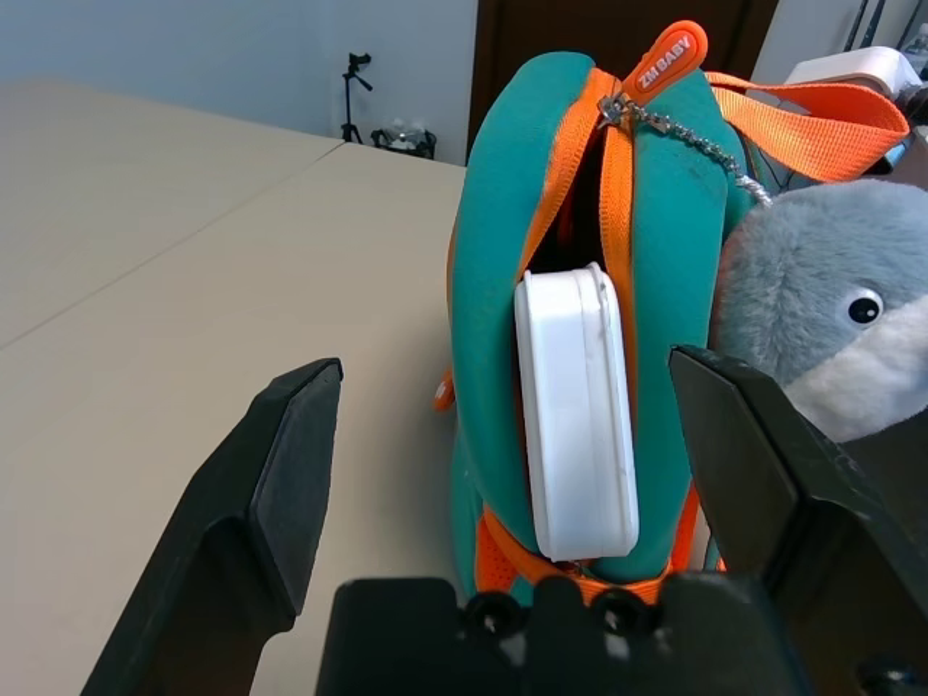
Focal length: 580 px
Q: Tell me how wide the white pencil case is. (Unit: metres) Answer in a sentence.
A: I'd put it at 0.028 m.
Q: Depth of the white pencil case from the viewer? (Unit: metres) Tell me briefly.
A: Depth: 0.157 m.
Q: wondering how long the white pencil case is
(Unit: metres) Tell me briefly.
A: 0.083 m, roughly.
